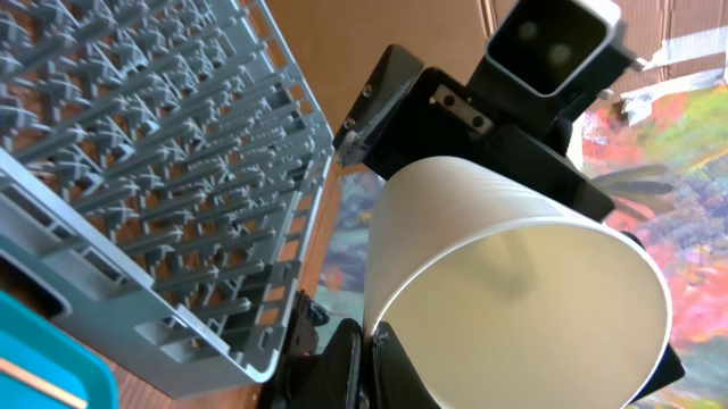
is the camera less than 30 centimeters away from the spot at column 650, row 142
no
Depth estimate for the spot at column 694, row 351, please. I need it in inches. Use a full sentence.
Measured from the camera, the spot at column 694, row 351 is 45.8 inches away.
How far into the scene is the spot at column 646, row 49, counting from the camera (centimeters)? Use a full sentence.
Seen from the camera, the spot at column 646, row 49 lies at a depth of 71.7 centimeters.
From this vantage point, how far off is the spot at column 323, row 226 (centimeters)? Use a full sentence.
The spot at column 323, row 226 lies at roughly 85.8 centimeters from the camera.
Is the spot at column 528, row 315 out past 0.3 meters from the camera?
no
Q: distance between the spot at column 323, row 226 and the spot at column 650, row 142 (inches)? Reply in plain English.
Straight-line distance, the spot at column 323, row 226 to the spot at column 650, row 142: 30.5 inches.
